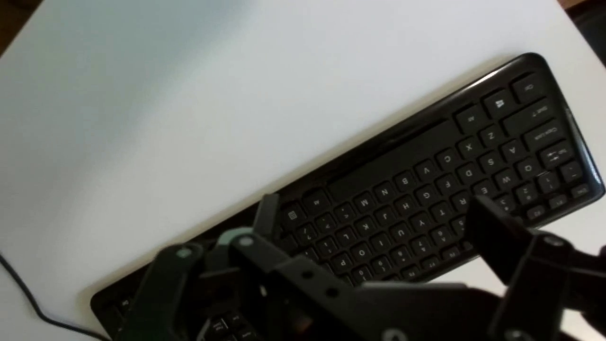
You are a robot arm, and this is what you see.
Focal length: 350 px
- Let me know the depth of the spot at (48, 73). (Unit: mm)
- about 281 mm
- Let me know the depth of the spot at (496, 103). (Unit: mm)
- about 269 mm
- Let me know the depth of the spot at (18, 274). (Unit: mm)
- about 332 mm
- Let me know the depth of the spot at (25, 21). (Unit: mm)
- about 271 mm
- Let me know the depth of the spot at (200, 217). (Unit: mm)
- about 311 mm
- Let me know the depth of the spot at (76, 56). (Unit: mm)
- about 278 mm
